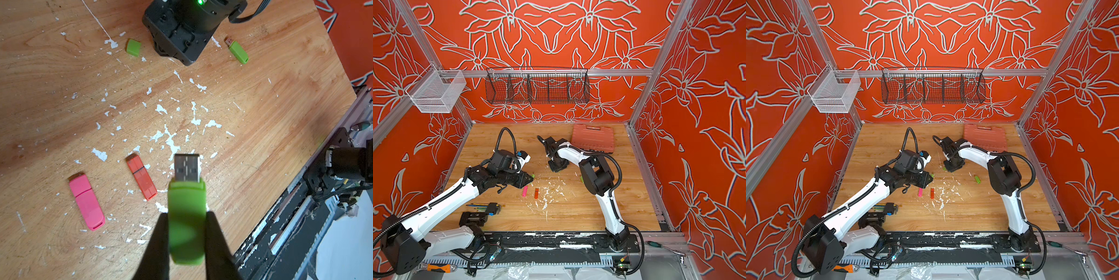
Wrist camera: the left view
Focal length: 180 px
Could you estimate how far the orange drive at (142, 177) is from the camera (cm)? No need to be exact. Approx. 24 centimeters.
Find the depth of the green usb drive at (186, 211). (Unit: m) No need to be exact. Approx. 0.09 meters.
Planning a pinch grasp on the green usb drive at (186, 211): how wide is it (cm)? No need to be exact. Approx. 2 centimeters.
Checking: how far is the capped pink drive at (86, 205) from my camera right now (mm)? Approx. 207 millimeters.
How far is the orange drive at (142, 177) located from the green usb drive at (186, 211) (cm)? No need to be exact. Approx. 16 centimeters.
